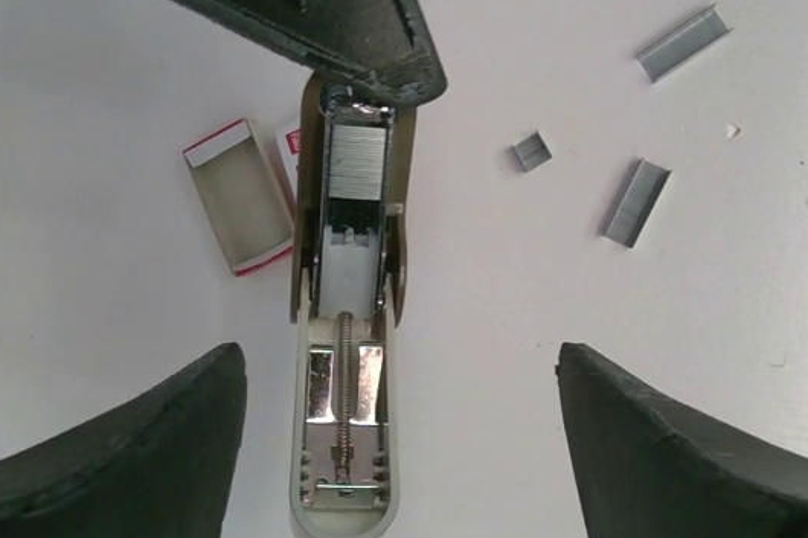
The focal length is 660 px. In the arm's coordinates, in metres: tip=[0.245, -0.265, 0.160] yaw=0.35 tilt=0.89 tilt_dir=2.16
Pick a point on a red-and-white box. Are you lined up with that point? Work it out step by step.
Red-and-white box: at (237, 185)
Where the gripper would land if lowered straight down: (402, 358)
Error right in the picture ~ -0.128 m
Error up in the picture ~ 0.061 m
Picture right, in the arm's axes = (cos(yaw), sin(yaw)) = (cos(0.35), sin(0.35)) = (0.939, 0.343)
Picture up, in the arm's axes = (-sin(yaw), cos(yaw)) = (-0.343, 0.939)
Move = error right * picture right + error up * picture up = -0.128 * (0.939, 0.343) + 0.061 * (-0.343, 0.939) = (-0.141, 0.013) m
Target = tip + move = (0.245, -0.265) + (-0.141, 0.013) = (0.104, -0.252) m
Length of the move = sqrt((-0.141)**2 + 0.013**2) = 0.142 m
Lined up (within 0.02 m)? 0.142 >= 0.02, so no
